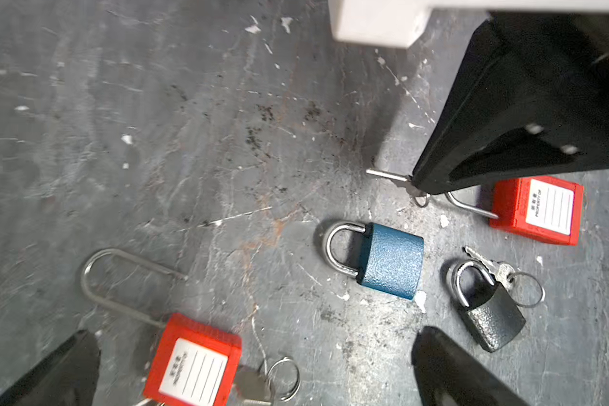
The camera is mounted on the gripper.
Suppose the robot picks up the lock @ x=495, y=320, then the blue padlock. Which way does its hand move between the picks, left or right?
Left.

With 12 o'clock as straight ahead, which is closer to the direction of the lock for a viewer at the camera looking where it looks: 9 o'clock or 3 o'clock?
3 o'clock.

